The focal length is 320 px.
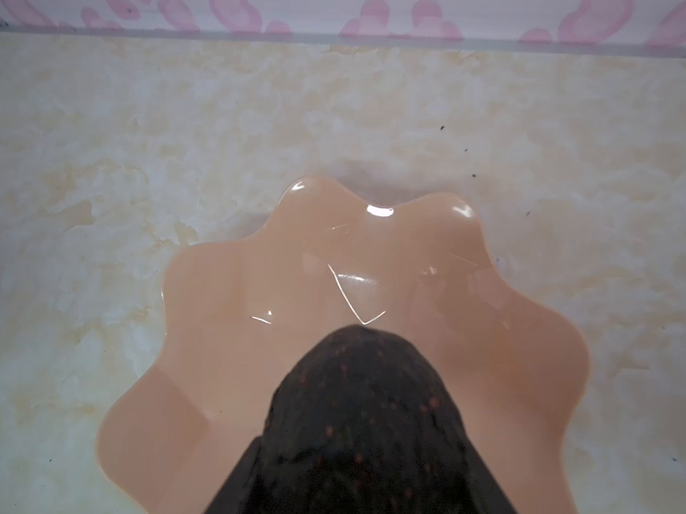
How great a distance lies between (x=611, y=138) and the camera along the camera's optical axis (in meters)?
0.27

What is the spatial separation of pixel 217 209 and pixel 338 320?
0.15m

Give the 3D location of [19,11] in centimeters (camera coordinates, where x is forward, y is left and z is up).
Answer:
(44.8, 42.4, 30.2)

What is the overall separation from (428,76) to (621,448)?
1.046 feet

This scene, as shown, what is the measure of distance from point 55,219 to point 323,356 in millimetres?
358

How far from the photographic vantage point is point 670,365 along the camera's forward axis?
8.12 inches

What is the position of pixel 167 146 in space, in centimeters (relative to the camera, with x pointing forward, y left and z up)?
(33.0, 17.3, 10.3)

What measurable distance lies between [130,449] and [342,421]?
0.565 feet

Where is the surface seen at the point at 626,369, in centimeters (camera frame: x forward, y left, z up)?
(20.9, -19.0, -7.1)

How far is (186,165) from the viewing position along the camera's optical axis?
318mm

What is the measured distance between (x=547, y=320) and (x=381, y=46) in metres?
0.30

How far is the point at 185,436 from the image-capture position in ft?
0.64

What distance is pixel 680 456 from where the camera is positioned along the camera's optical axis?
18.8 cm

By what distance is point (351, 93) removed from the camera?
32.4 centimetres

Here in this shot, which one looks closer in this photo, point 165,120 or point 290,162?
point 290,162

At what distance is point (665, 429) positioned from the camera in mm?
194

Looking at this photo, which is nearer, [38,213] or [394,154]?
[394,154]

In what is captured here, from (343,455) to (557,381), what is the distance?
14.7cm

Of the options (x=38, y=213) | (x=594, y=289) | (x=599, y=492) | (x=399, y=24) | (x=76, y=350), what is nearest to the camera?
(x=599, y=492)

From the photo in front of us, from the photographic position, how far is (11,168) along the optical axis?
0.34m

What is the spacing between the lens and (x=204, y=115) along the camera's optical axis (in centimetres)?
33.8

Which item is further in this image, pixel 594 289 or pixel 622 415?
pixel 594 289

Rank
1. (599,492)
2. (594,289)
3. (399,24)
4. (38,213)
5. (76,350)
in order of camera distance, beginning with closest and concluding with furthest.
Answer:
(599,492)
(594,289)
(76,350)
(38,213)
(399,24)
